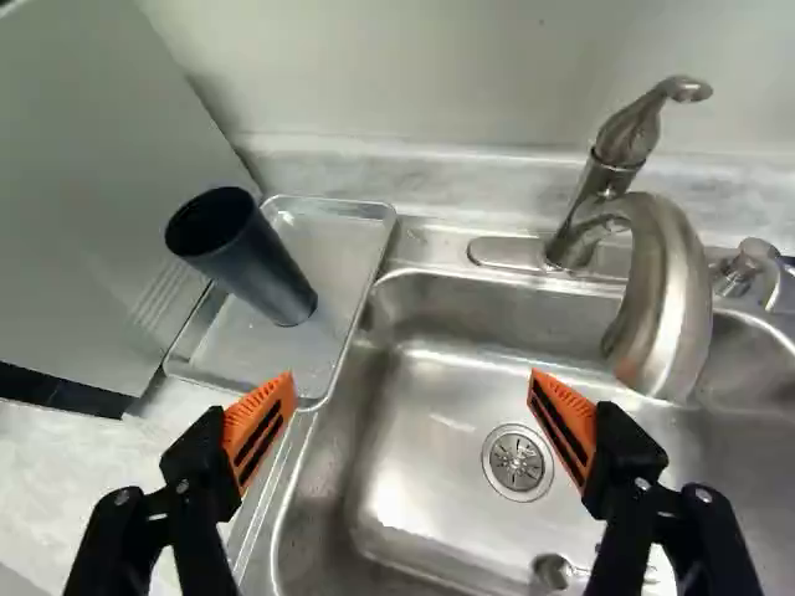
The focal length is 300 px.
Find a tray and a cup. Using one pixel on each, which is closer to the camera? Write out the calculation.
Tray: at (336, 248), depth: about 46.3 cm
Cup: at (263, 275), depth: about 30.7 cm
Depths: 30.7 < 46.3
Closer: cup
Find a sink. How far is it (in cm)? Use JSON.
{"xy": [410, 458], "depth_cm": 50.5}
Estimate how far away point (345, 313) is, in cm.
40.5
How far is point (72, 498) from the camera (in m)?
0.33
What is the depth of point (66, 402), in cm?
28.0
